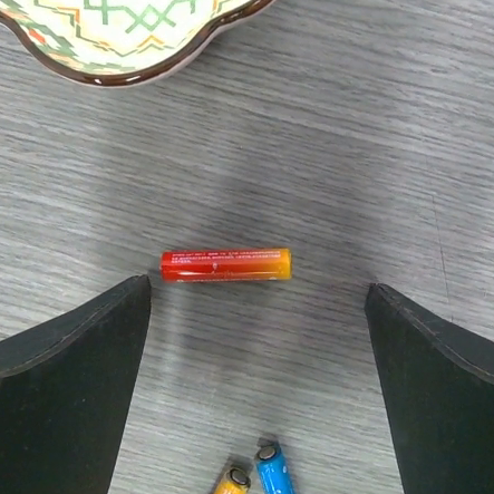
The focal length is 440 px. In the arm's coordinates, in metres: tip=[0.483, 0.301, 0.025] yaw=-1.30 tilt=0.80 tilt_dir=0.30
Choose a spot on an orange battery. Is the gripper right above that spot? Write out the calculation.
Orange battery: pixel (232, 483)
Spot straight below the gripper: (256, 290)
Gap right in the image ~ -0.009 m
Gap up in the image ~ -0.068 m
Image right, in the arm's axes = (cos(yaw), sin(yaw)) = (cos(-1.30), sin(-1.30)) = (0.267, -0.964)
Image up, in the arm's axes = (-sin(yaw), cos(yaw)) = (0.964, 0.267)
Move = gap right * image right + gap up * image up = -0.009 * (0.267, -0.964) + (-0.068) * (0.964, 0.267) = (-0.068, -0.009) m
Goal = tip + move = (0.483, 0.301) + (-0.068, -0.009) = (0.415, 0.292) m
Length of the move = sqrt((-0.068)**2 + (-0.009)**2) = 0.069 m
Lined up (within 0.02 m)? 0.069 >= 0.02, so no
